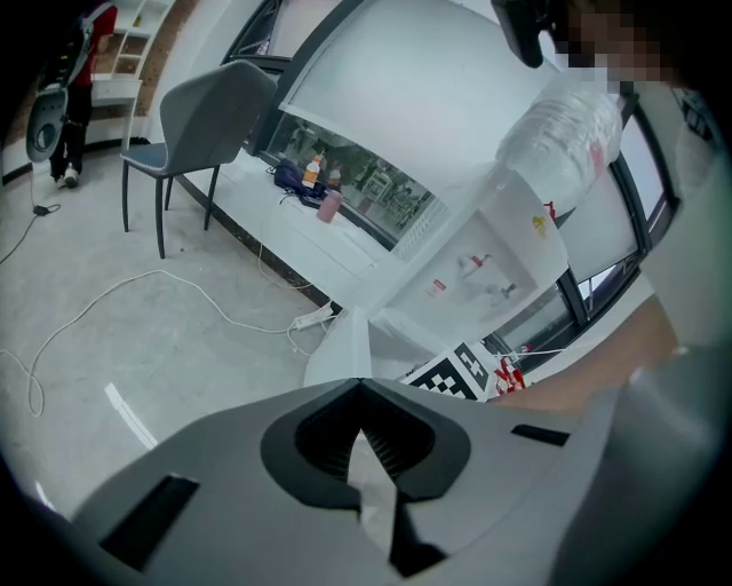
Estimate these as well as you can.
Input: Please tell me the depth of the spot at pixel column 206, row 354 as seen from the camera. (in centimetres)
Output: It's roughly 46.8 cm from the lens.
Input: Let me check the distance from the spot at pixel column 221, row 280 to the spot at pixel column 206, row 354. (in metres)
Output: approx 0.366 m
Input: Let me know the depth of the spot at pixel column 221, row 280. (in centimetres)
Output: Estimated at 68.2 cm.
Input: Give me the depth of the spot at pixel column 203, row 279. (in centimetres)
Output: The camera is 62.3 cm from the spot at pixel column 203, row 279.
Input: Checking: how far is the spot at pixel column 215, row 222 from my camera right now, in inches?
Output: Depth: 34.1 in.
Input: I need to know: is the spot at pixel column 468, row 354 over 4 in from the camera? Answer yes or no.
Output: Yes
